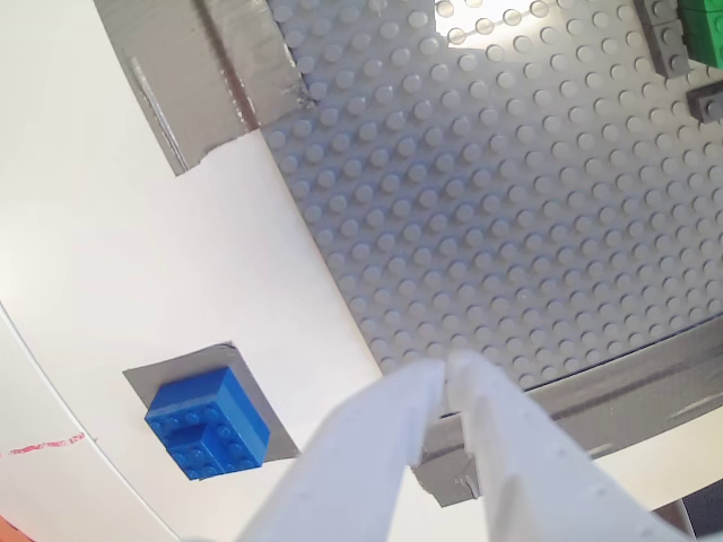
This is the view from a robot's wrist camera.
The surface at (462, 44) sits 16 centimeters from the camera.
The depth of the baseplate at (508, 203) is 18 centimeters.
The baseplate at (508, 203) and the surface at (659, 200) are 5 centimeters apart.
Looking through the camera, the surface at (155, 251) is about 19 centimeters away.
In this image, the depth of the surface at (516, 265) is roughly 18 centimeters.
Between the surface at (462, 44) and the blue brick at (206, 424), the distance is 14 centimeters.
The actual distance between the surface at (446, 186) and the surface at (104, 183) is close to 11 centimeters.
In camera coordinates, the blue brick at (206, 424) has a depth of 19 centimeters.
